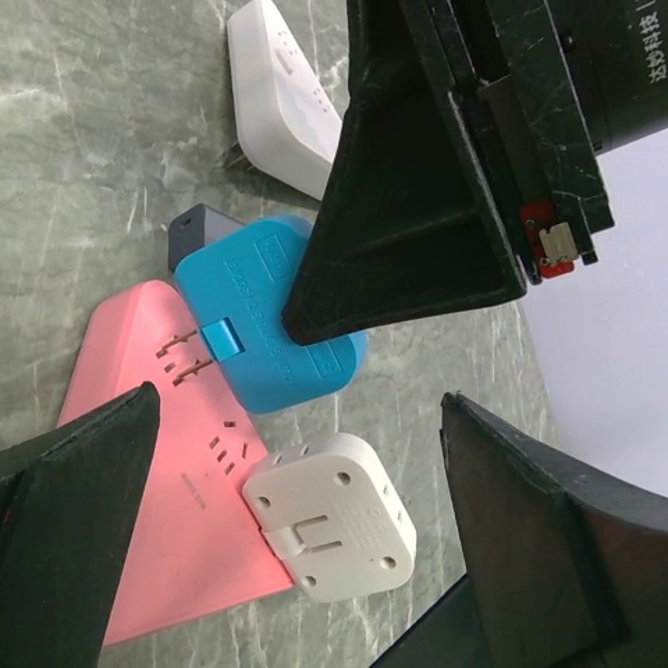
Input: Estimate where the white adapter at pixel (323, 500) is relative to the camera in 3D, returning x, y, z in meters with axes x right, y down, z forward.
Output: (0.001, 0.062, 0.208)
